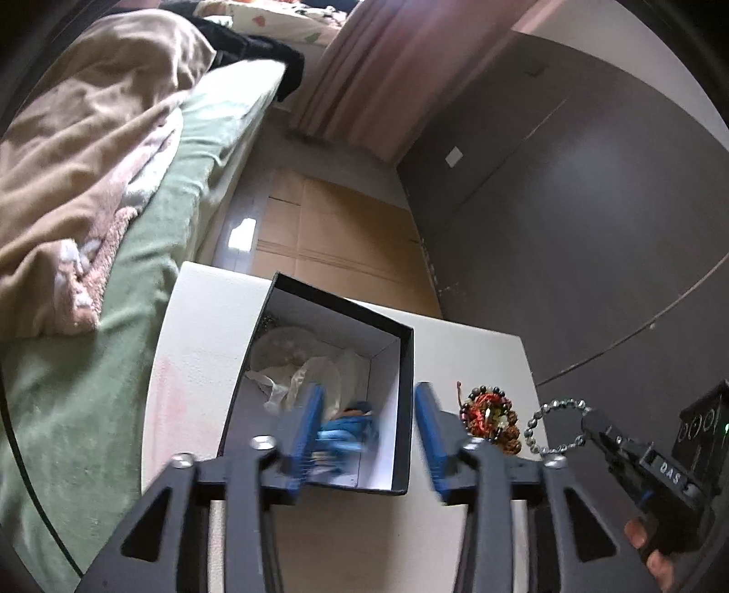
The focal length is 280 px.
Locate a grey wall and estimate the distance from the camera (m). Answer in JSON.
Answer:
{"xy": [592, 228], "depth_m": 0.543}

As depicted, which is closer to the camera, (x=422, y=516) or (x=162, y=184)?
(x=422, y=516)

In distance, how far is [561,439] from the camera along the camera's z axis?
54.2 centimetres

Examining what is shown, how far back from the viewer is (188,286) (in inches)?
7.32

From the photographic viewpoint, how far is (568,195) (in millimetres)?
610

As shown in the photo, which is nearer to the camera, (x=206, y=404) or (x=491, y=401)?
(x=206, y=404)

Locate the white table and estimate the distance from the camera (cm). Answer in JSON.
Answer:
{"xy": [196, 365], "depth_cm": 16.4}

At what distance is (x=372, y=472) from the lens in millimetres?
170

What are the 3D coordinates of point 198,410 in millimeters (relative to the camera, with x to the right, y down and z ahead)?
(-108, 61, 151)

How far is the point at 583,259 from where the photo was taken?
1.867 ft

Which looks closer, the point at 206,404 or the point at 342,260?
the point at 206,404

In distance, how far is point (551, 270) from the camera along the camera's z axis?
25.97 inches

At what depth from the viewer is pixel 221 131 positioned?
32.2 cm

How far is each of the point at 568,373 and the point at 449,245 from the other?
26.58 inches

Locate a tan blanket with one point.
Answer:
[91,183]

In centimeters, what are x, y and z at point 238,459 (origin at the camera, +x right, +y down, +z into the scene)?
(-3.7, 4.1, 6.8)

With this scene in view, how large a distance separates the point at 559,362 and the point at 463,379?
0.513m

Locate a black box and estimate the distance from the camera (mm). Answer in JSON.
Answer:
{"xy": [406, 365], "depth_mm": 187}

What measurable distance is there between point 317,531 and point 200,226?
36.7 cm

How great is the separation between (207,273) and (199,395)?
0.325 feet

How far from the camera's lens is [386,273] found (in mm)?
1009
